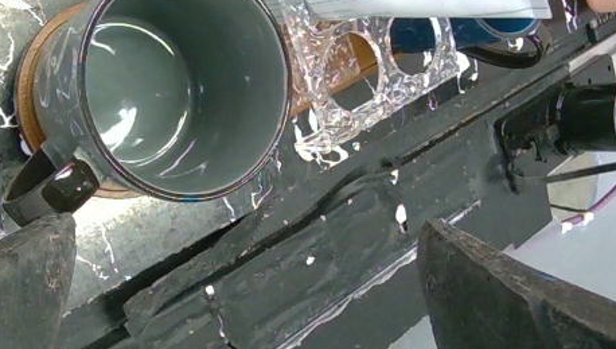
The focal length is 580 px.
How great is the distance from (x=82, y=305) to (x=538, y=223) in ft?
1.385

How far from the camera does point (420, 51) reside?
0.317 meters

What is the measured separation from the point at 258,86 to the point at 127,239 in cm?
12.8

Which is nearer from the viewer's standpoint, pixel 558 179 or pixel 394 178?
pixel 394 178

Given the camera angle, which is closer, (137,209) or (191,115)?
(191,115)

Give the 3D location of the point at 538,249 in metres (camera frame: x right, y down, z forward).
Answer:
(0.212, 0.070, 0.563)

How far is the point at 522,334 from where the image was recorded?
0.319ft

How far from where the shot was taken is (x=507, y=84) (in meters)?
0.533

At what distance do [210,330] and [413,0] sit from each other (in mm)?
232

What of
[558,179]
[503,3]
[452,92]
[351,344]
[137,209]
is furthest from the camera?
[558,179]

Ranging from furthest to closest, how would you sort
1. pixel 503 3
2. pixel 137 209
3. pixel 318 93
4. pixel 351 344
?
1. pixel 351 344
2. pixel 137 209
3. pixel 318 93
4. pixel 503 3

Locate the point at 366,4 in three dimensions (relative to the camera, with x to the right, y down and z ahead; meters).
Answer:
(0.023, -0.068, 0.236)

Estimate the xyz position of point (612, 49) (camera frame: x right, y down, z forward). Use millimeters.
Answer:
(320, -132, 638)

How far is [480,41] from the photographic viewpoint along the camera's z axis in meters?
0.342

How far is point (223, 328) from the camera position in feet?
1.188

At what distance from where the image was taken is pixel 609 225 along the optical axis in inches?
25.23

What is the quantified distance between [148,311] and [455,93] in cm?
30.2

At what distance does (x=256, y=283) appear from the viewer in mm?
376

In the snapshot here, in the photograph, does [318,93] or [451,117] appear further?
[451,117]

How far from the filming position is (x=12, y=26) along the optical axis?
0.904 ft

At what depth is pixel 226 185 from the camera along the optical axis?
22.5 cm

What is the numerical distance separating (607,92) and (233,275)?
0.367 m
